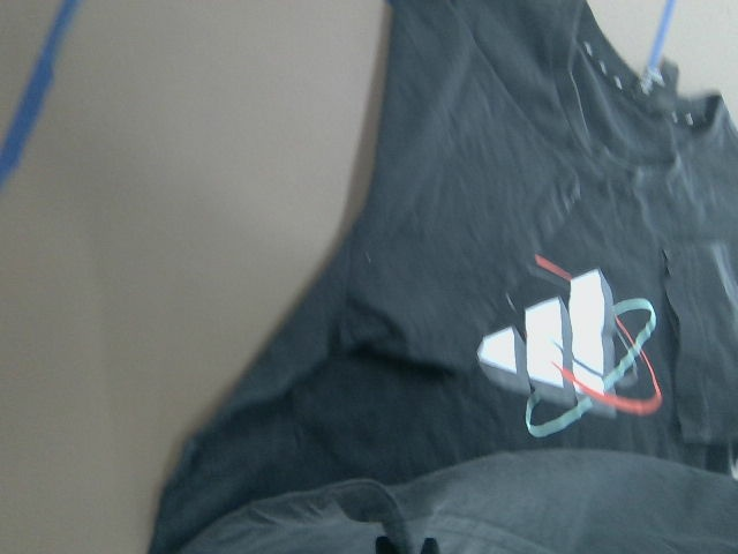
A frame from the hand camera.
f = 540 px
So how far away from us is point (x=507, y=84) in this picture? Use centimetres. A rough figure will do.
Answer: approx. 40 centimetres
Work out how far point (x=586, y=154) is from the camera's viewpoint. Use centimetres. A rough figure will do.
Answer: approx. 44 centimetres
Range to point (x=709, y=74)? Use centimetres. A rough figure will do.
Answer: approx. 50 centimetres
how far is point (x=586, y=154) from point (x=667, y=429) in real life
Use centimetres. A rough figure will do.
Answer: approx. 27 centimetres
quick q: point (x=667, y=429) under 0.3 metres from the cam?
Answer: no
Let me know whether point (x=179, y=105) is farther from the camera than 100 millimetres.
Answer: yes
